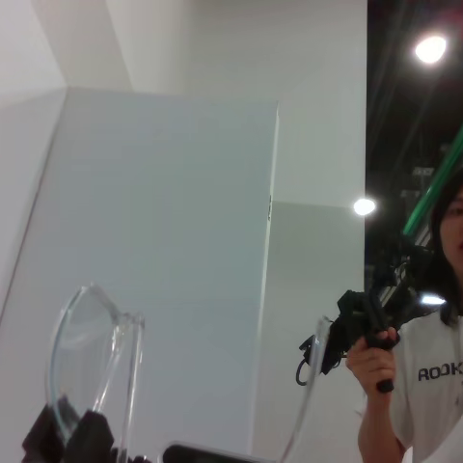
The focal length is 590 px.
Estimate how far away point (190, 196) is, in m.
0.961
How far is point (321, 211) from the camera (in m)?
2.066
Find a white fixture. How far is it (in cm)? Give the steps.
Location: (430, 48)
Edges: (422, 40), (440, 57)
Size in pixels = sqrt((440 - 422)^2 + (57 - 40)^2) = 25 px
Actual size: about 14.3 cm
Depth = focal length * actual size / size in pixels = 590 * 14.3 / 25 = 337.5 cm
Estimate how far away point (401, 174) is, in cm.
485.6
